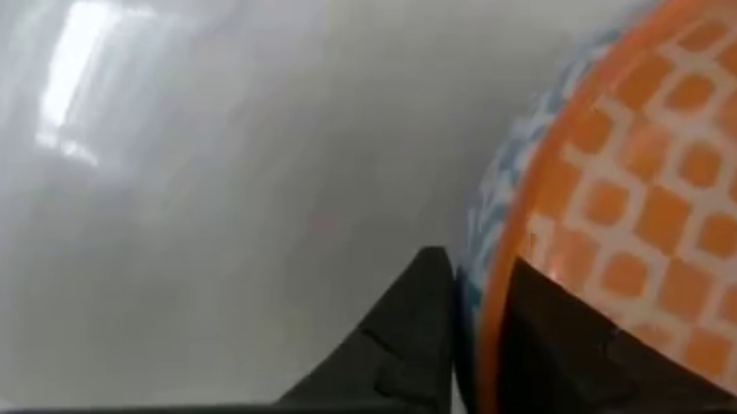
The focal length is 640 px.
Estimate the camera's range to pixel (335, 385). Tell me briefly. About 6.3 centimeters from the camera.
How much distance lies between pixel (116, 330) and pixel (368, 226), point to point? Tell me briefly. Approximately 5.5 centimeters.
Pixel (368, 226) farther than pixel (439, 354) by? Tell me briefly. Something like 7.2 centimeters.
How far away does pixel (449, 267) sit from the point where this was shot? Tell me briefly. Approximately 9.8 centimeters.
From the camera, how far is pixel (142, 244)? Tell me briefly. 13.2 centimeters from the camera.
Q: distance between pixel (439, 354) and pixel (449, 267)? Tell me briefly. Somewhere around 3.0 centimeters.
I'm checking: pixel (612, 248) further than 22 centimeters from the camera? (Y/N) N.
